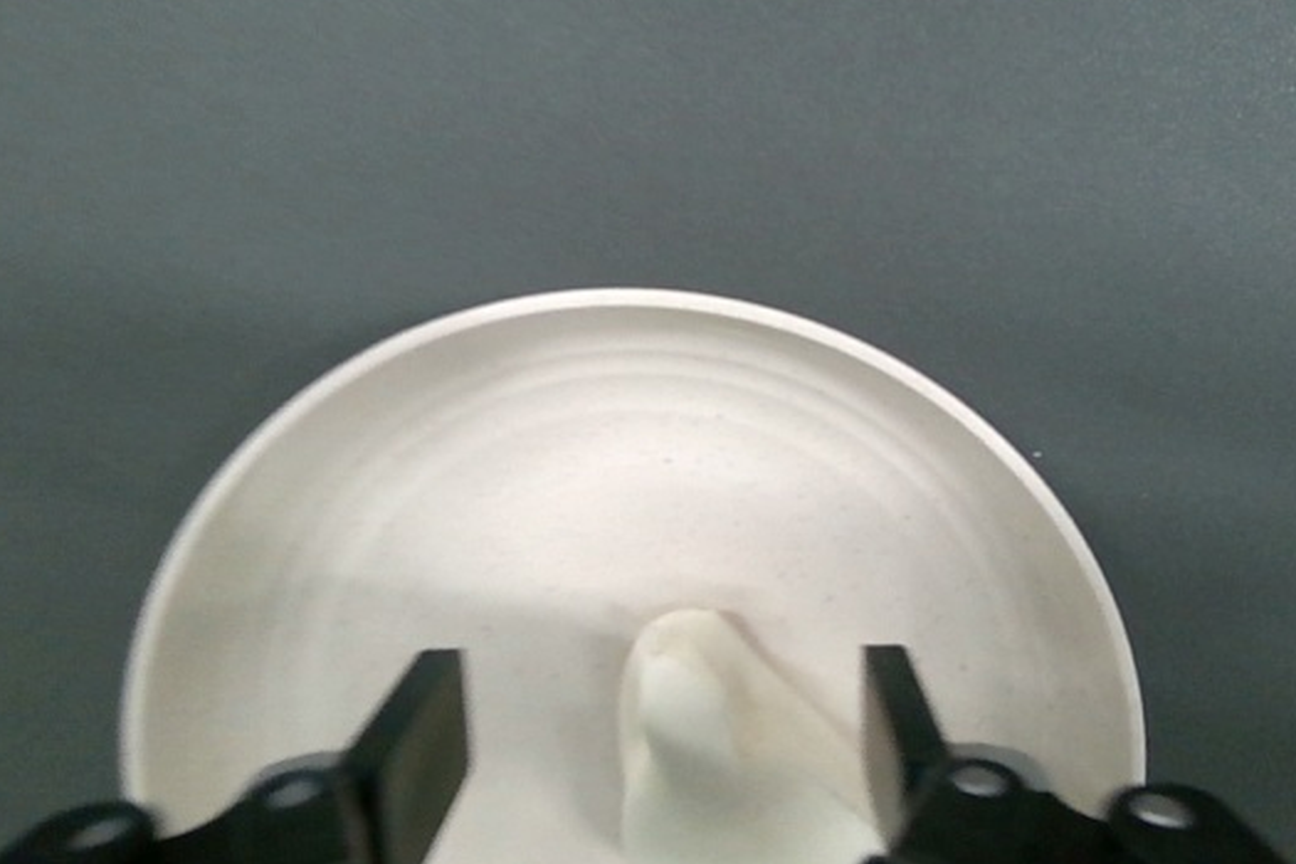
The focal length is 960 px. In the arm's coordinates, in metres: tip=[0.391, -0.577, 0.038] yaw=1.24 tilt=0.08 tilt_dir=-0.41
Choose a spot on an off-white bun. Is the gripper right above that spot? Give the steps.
Off-white bun: pixel (719, 766)
Spot straight below the gripper: (674, 663)
Gap right in the image ≈ 0.009 m
Gap up in the image ≈ -0.022 m
Image right, in the arm's axes = (cos(yaw), sin(yaw)) = (cos(1.24), sin(1.24)) = (0.325, 0.946)
Image up, in the arm's axes = (-sin(yaw), cos(yaw)) = (-0.946, 0.325)
Move = gap right × image right + gap up × image up = 0.009 × (0.325, 0.946) + (-0.022) × (-0.946, 0.325) = (0.024, 0.001) m
Goal = tip + move = (0.391, -0.577) + (0.024, 0.001) = (0.415, -0.576) m
Length of the move = √(0.024² + 0.001²) = 0.024 m
Lined up (within 0.02 m)? 0.024 ≥ 0.02, so no
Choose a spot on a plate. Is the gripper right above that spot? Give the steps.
Plate: pixel (549, 435)
Spot straight below the gripper: (674, 663)
Gap right in the image ≈ -0.024 m
Gap up in the image ≈ 0.043 m
Image right, in the arm's axes = (cos(yaw), sin(yaw)) = (cos(1.24), sin(1.24)) = (0.325, 0.946)
Image up, in the arm's axes = (-sin(yaw), cos(yaw)) = (-0.946, 0.325)
Move = gap right × image right + gap up × image up = -0.024 × (0.325, 0.946) + 0.043 × (-0.946, 0.325) = (-0.048, -0.009) m
Goal = tip + move = (0.391, -0.577) + (-0.048, -0.009) = (0.343, -0.586) m
Length of the move = √((-0.048)² + (-0.009)²) = 0.049 m
Lined up (within 0.02 m)? 0.049 ≥ 0.02, so no
